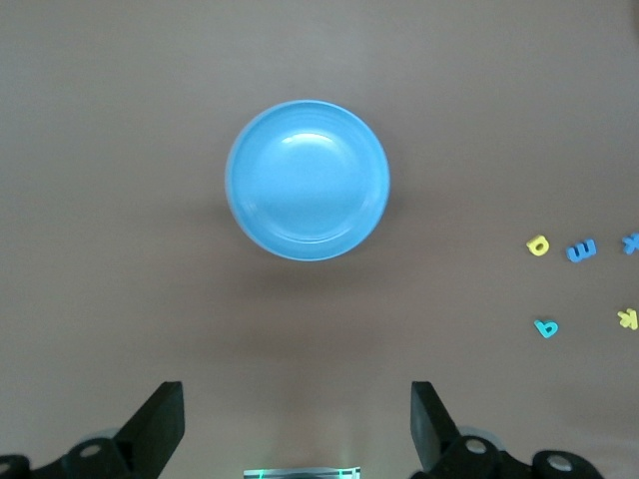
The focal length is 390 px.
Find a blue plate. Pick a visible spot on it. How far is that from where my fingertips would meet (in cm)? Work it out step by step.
Where the fingertips would meet: pixel (298, 390), depth ≈ 16.4 cm
Blue plate: pixel (310, 179), depth ≈ 49.0 cm
Forward = object depth - fingertip depth = 49.0 - 16.4 = 32.6 cm
Right of the fingertips ≈ -0.6 cm
Down from the fingertips ≈ -14.4 cm
Total distance = sqrt(forward^2 + right^2 + down^2) = sqrt(32.6^2 + (-0.6)^2 + (-14.4)^2) = 35.6 cm
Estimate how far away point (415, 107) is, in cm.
47.5
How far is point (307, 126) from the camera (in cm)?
47.0
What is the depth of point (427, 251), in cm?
53.0
